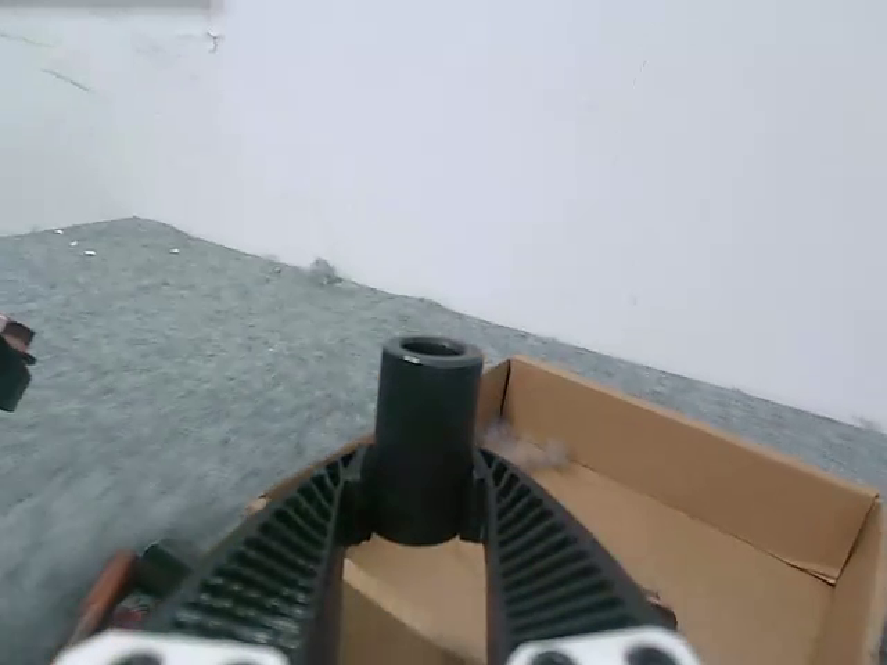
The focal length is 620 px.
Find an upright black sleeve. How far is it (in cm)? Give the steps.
Position in the image: (427, 417)
Edges: (413, 545), (429, 335)
Apparent size = √((429 − 413)² + (545 − 335)²) = 211 px
Real size ≈ 3.9 cm
Depth = focal length × real size ÷ apparent size = 620 × 3.9 ÷ 211 = 11.5 cm
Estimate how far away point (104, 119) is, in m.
0.659
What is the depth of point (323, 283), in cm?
54.6
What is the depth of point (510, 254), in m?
0.476
